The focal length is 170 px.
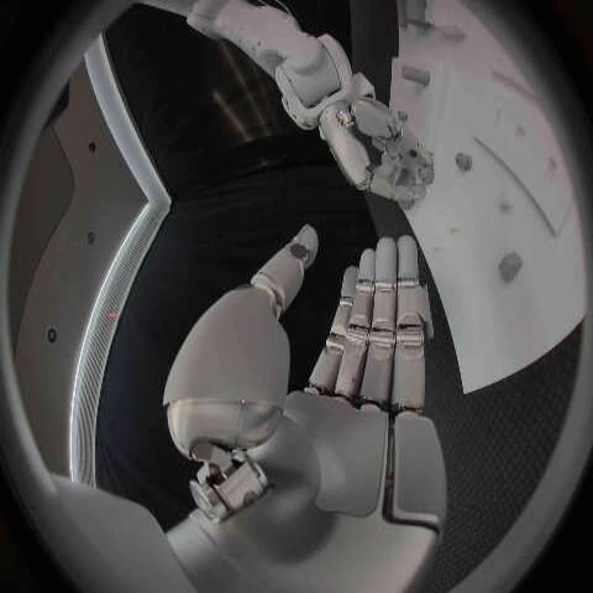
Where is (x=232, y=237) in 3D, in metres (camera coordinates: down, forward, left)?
(-0.327, 1.096, 0.464)

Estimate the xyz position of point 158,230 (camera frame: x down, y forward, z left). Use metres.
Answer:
(-0.532, 1.299, 1.419)

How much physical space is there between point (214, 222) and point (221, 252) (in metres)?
0.323

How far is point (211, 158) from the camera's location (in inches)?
47.41

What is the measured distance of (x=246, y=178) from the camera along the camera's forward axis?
145.2 cm

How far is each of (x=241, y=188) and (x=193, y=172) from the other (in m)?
0.511

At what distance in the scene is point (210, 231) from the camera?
115.6 centimetres

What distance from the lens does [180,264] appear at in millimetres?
1048

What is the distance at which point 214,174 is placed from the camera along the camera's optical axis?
4.401ft

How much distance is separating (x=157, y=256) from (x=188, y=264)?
0.459 meters

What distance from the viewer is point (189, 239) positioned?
45.49 inches

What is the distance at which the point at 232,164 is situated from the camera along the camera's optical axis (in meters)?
1.310

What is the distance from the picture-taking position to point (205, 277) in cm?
96.9

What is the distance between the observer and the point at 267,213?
1170 mm

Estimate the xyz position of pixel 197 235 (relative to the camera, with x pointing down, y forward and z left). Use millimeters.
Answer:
(-388, 1163, 813)

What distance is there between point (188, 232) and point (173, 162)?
602 mm
